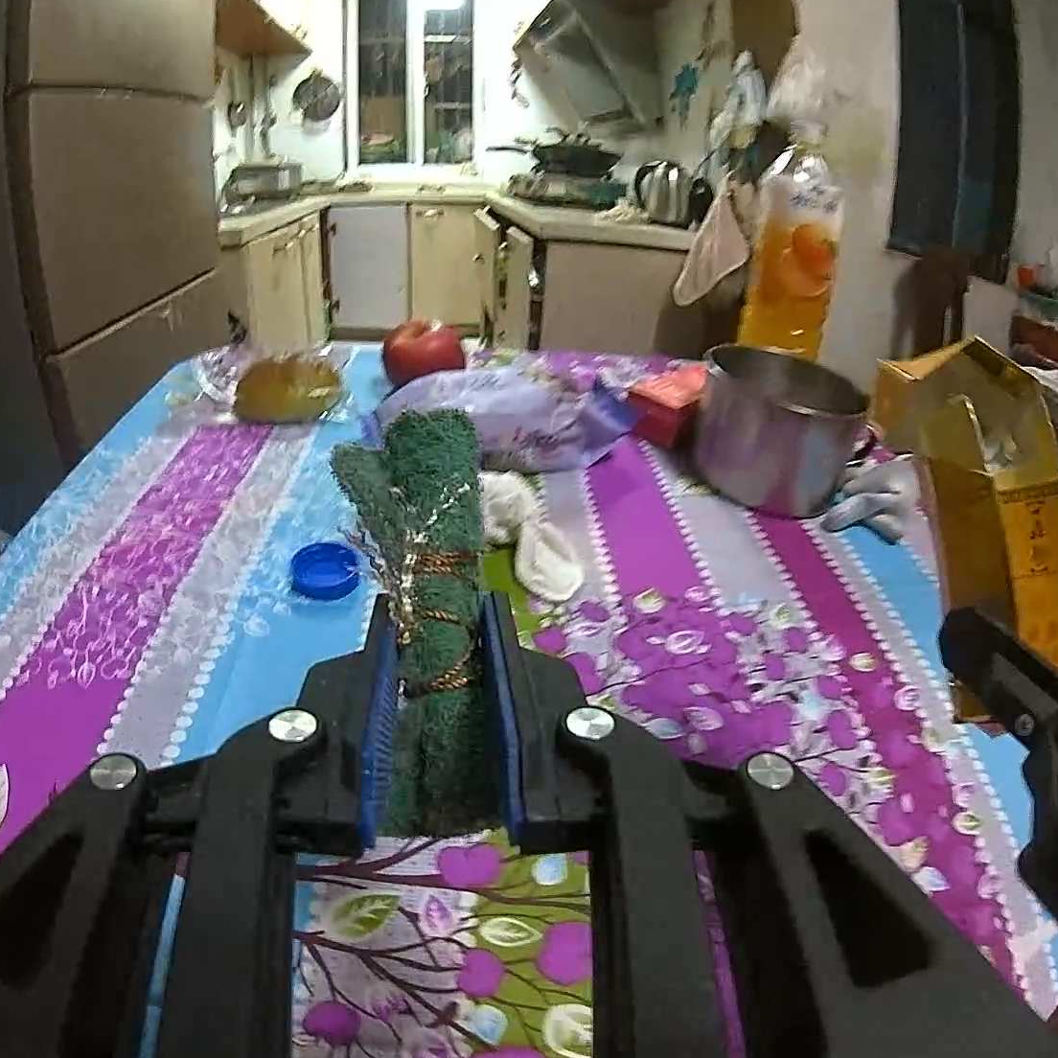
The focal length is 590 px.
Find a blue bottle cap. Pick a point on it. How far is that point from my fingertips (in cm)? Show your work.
Where the fingertips would meet: at (442, 627), depth ≈ 13.1 cm
Blue bottle cap: at (325, 571), depth ≈ 33.3 cm
Forward = object depth - fingertip depth = 33.3 - 13.1 = 20.2 cm
Right of the fingertips ≈ -6.8 cm
Down from the fingertips ≈ 2.2 cm
Total distance = √(forward² + right² + down²) = √(20.2² + (-6.8)² + 2.2²) = 21.4 cm
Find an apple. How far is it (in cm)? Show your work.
Location: (423, 349)
Opposite edges: (382, 361), (459, 338)
Apparent size = √((459 - 382)² + (361 - 338)²) = 80 px
True size ≈ 7.1 cm
Depth = focal length × true size / apparent size = 590 × 7.1 / 80 = 52.4 cm
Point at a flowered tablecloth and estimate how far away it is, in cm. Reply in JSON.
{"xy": [171, 607], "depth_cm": 30.2}
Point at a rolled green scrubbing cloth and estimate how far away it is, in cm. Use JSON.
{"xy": [428, 530], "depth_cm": 12.0}
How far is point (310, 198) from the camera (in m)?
2.567
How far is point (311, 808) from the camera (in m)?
0.066
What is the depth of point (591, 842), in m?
0.066
